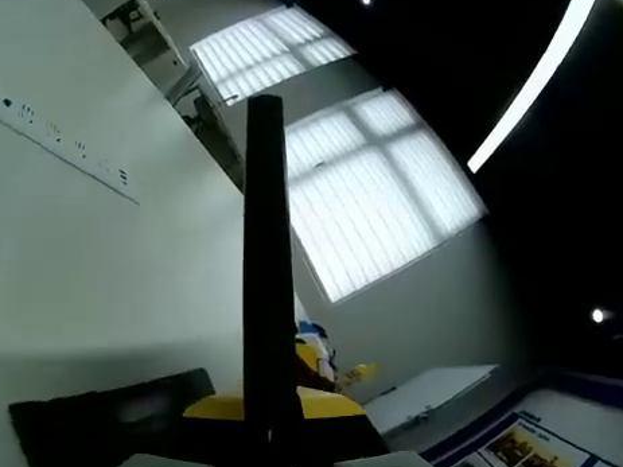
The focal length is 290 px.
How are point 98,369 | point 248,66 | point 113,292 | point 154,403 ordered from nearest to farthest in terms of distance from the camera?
point 98,369
point 154,403
point 113,292
point 248,66

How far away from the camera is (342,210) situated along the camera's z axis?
248.6 centimetres

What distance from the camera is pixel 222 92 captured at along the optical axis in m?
3.06

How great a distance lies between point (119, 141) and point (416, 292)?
232.0cm

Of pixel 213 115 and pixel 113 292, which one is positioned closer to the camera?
pixel 113 292

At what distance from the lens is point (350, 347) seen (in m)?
2.18

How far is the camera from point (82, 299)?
0.16 metres

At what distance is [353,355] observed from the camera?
2.16m

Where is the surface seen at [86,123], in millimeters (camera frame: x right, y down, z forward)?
(-283, -153, 264)

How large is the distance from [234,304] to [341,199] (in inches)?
81.41

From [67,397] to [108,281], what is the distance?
124 millimetres

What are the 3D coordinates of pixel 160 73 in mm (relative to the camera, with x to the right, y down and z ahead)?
(-1584, -1824, 2465)

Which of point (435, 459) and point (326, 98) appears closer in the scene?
point (435, 459)

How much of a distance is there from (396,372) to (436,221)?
4.387 feet

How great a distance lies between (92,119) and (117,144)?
0.203ft

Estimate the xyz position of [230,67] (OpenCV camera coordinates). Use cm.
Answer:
(-98.2, -220.0, 318.2)

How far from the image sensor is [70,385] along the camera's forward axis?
0.11 m

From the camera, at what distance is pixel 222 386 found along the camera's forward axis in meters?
0.31

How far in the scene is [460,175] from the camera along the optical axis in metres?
2.48

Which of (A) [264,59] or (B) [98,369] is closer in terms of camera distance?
(B) [98,369]

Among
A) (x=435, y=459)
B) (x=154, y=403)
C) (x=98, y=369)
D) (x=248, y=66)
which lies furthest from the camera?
(x=248, y=66)

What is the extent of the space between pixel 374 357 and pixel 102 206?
2.28 meters

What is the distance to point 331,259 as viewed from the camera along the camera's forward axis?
2.39 m
